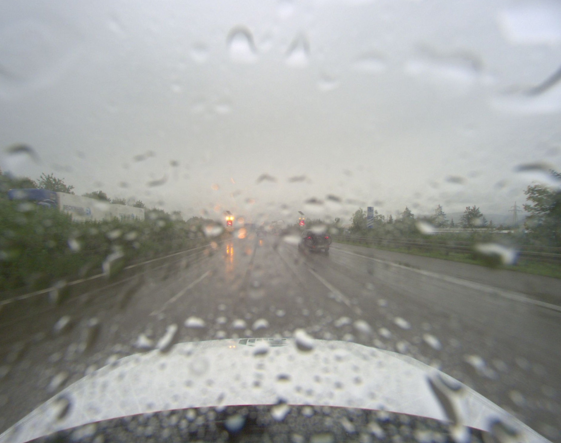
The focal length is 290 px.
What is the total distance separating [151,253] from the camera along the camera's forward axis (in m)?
16.3

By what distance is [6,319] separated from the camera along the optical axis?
6.94 metres

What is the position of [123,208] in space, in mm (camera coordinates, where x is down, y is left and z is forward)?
(-1488, 17812, 31481)

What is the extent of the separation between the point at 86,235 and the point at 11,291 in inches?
159

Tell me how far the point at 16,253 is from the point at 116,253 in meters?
5.01

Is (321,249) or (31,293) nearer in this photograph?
(31,293)

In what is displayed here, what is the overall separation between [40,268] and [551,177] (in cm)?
2454

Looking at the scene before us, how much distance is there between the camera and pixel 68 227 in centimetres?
944

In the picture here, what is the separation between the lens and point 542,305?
6.00 m

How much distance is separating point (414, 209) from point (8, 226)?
98.3ft

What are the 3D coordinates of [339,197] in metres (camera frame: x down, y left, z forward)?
(-2.46, -6.04, 31.21)

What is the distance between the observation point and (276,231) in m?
64.6

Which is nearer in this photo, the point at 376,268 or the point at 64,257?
the point at 64,257

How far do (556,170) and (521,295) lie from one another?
1670 cm

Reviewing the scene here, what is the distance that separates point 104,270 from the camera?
36.9ft

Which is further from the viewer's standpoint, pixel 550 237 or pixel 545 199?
pixel 550 237

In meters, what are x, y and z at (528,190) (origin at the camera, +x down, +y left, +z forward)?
(-1.85, -15.00, 19.05)

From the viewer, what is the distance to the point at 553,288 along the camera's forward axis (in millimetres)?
7730

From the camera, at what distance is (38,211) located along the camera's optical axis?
1098 centimetres

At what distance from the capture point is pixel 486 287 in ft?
25.8

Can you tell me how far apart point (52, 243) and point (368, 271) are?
27.2 m

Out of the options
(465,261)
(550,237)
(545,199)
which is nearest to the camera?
(465,261)

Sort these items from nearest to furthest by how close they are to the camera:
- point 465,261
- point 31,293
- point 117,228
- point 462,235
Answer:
point 31,293 < point 117,228 < point 465,261 < point 462,235
